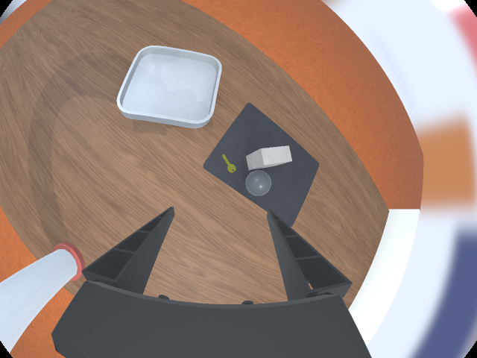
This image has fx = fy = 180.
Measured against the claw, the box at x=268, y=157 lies right.
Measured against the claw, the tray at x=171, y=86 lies left.
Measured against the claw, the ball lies right.
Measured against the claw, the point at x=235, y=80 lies right.
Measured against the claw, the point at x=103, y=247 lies left.
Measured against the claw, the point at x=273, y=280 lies right.
